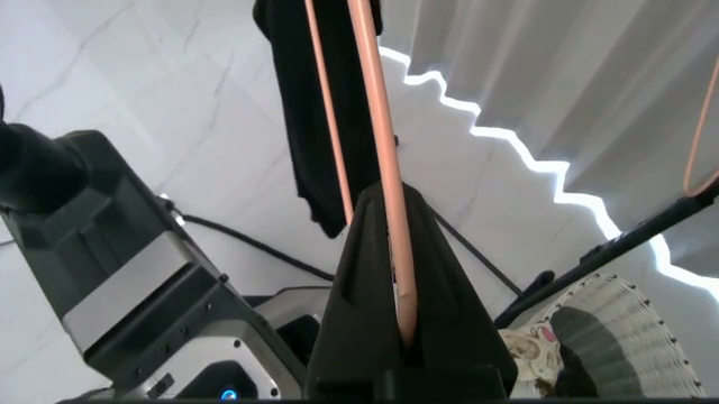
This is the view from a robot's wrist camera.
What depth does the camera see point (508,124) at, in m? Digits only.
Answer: 1.375
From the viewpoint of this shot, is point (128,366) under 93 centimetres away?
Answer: Yes
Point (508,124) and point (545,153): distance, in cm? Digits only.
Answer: 17.5
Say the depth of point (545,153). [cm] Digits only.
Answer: 130.3
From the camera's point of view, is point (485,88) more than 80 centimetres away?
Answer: Yes
